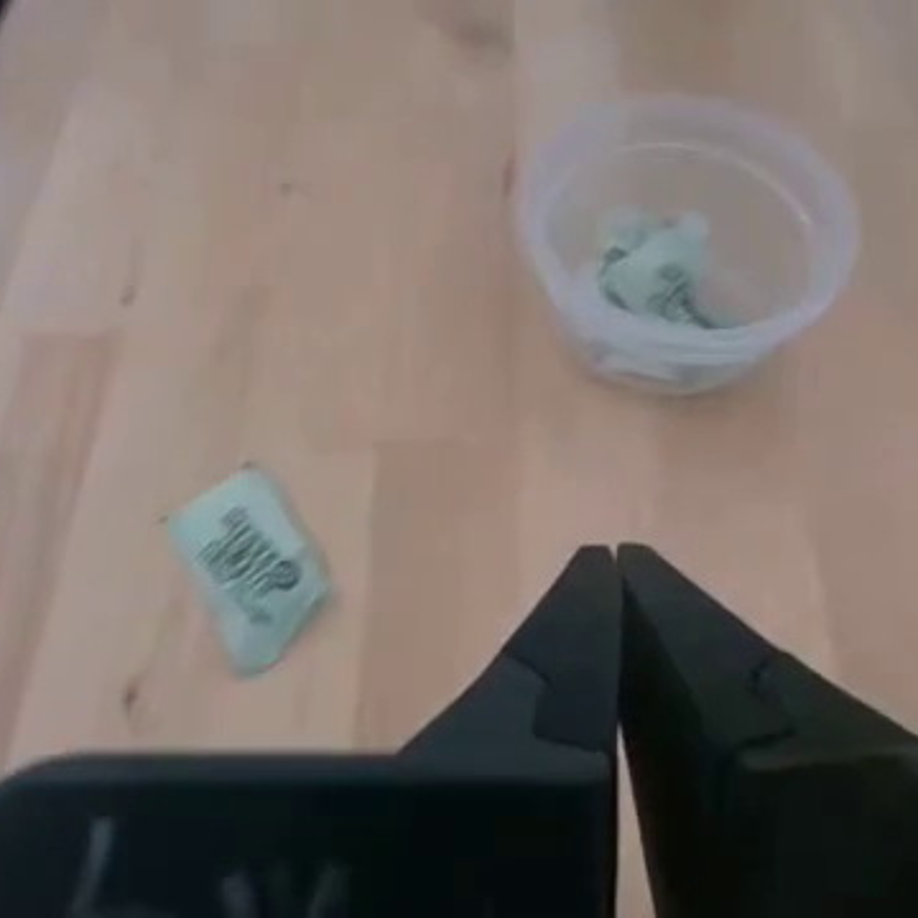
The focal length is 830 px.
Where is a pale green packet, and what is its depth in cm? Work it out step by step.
Location: (248, 557)
Edges: (204, 593), (307, 544)
Size in pixels = sqrt((307 - 204)^2 + (593 - 544)^2) = 114 px
True size: about 3.4 cm
Depth = focal length * true size / size in pixels = 830 * 3.4 / 114 = 24.8 cm
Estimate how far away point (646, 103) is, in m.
0.28
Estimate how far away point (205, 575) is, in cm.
25.0
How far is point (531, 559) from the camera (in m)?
0.26
